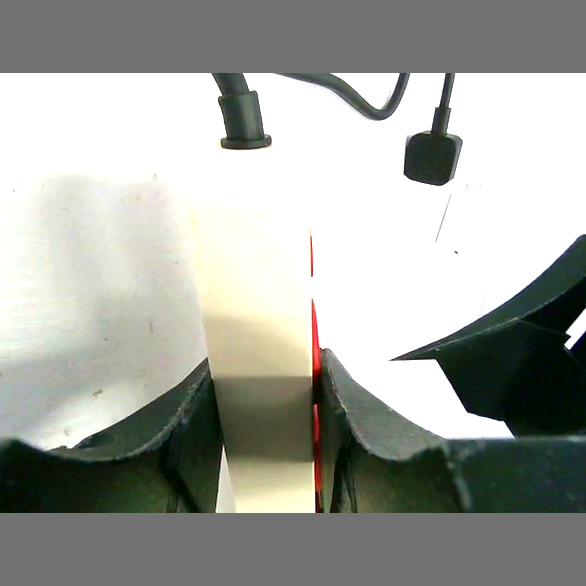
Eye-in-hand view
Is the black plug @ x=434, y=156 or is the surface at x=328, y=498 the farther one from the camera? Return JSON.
{"value": "black plug @ x=434, y=156"}
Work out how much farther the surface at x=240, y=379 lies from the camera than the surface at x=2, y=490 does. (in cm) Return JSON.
{"value_cm": 7.4}
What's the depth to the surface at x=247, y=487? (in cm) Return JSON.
{"value_cm": 13.0}
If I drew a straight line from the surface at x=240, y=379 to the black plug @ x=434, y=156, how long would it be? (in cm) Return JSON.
{"value_cm": 23.6}
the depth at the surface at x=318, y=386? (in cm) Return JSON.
{"value_cm": 12.3}
